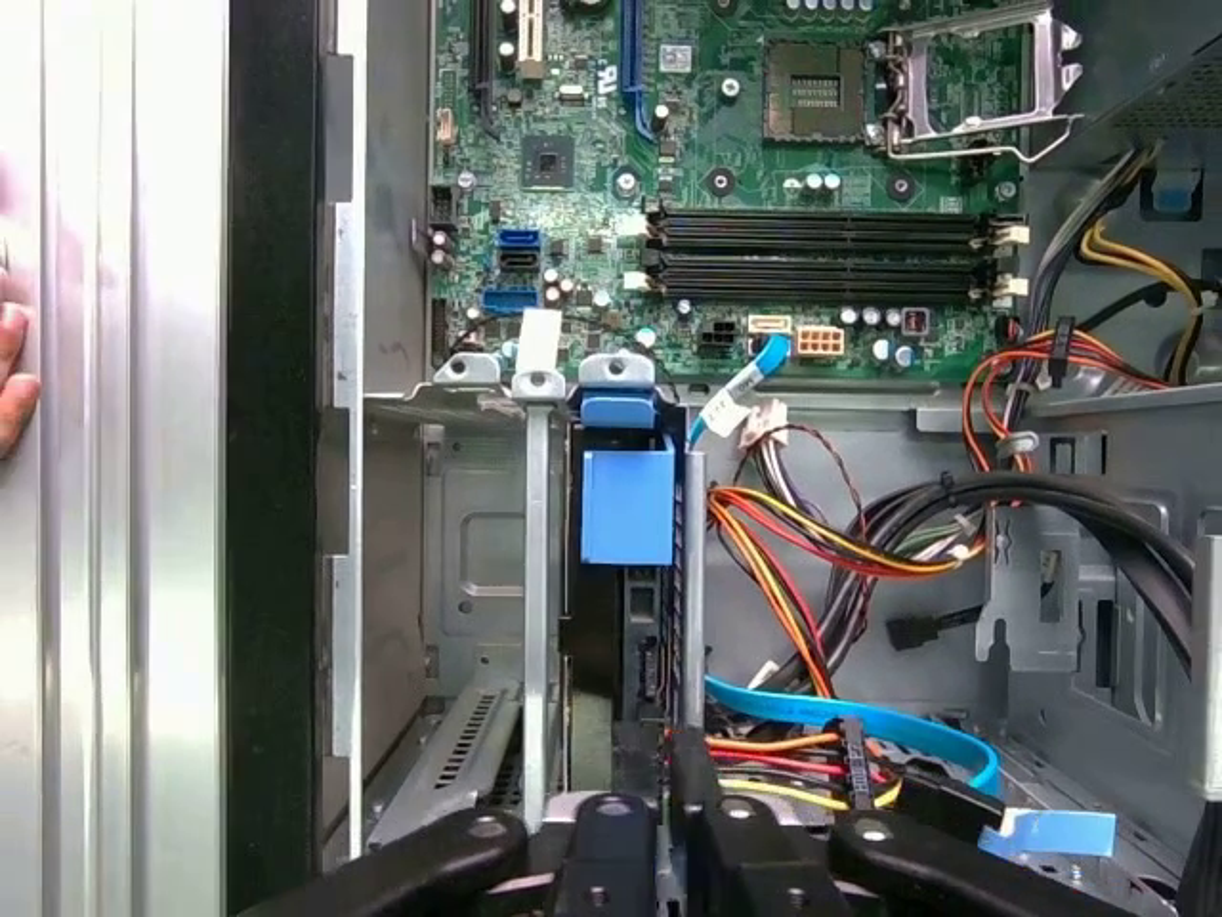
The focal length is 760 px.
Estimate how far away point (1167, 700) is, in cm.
23.1
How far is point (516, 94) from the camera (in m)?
0.310
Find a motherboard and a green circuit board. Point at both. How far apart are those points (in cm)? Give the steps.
Motherboard: pixel (663, 170), depth ~ 31.5 cm
Green circuit board: pixel (537, 161), depth ~ 31.5 cm
Gap across the image ~ 5.3 cm
Depth gap = 31.5 - 31.5 = 0.0 cm
Straight-line distance = sqrt(gap across the image**2 + depth gap**2) = sqrt(5.3**2 + 0.0**2) = 5.3 cm
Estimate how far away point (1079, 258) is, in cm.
29.6
